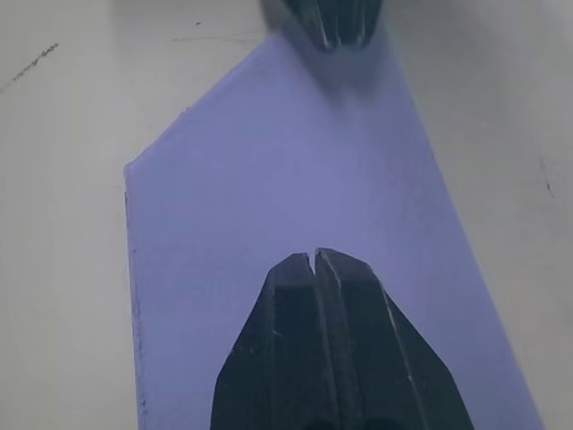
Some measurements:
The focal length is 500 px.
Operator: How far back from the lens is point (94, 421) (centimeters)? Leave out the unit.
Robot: 9.3
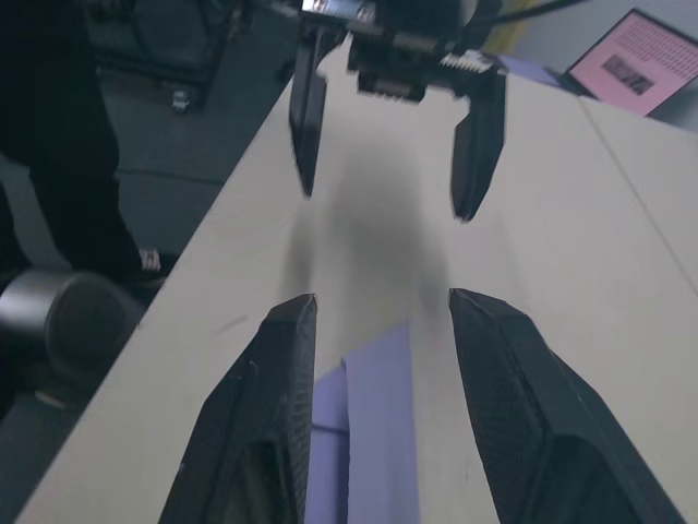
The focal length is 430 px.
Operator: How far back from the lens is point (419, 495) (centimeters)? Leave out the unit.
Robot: 18.3
